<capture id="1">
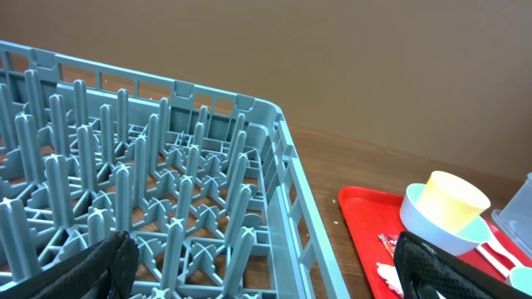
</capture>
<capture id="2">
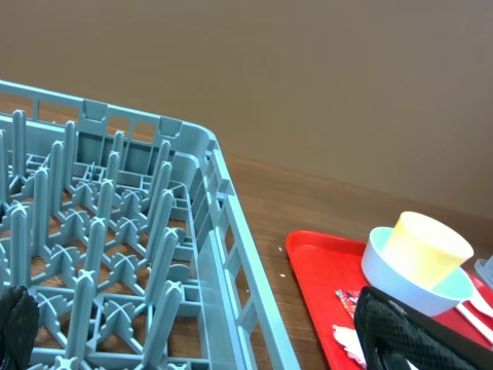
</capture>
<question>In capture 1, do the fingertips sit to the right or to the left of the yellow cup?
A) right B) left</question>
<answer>B) left</answer>
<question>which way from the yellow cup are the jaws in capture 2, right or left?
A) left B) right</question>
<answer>A) left</answer>
